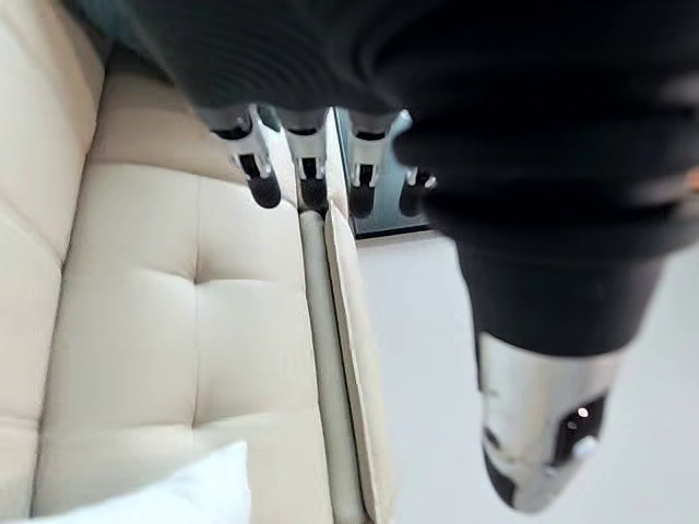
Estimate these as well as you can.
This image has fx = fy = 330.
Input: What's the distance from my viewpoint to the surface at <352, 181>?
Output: 16.0cm
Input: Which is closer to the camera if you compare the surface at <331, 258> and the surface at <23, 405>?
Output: The surface at <23, 405>
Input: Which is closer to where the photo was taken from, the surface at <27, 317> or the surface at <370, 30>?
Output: The surface at <370, 30>
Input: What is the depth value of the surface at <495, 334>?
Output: 6.4cm
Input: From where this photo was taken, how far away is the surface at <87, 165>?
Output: 51.0cm
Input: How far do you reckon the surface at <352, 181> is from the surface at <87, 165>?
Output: 55.8cm
